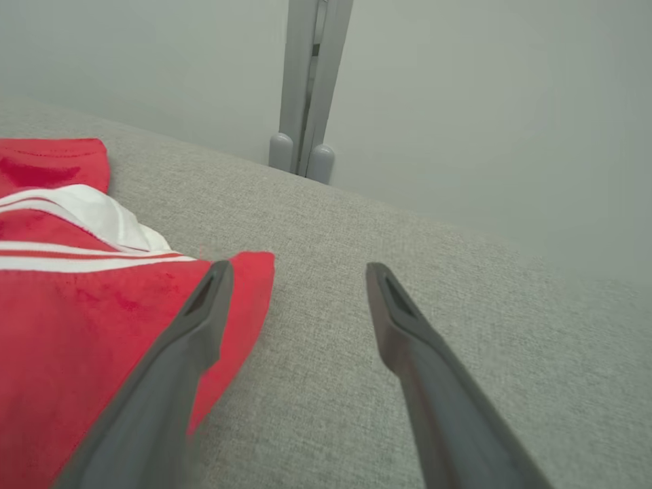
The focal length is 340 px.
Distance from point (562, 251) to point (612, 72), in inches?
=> 11.2 inches
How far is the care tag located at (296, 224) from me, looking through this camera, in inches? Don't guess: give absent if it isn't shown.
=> absent
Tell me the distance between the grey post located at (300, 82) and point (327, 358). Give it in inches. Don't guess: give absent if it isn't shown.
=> 17.2 inches
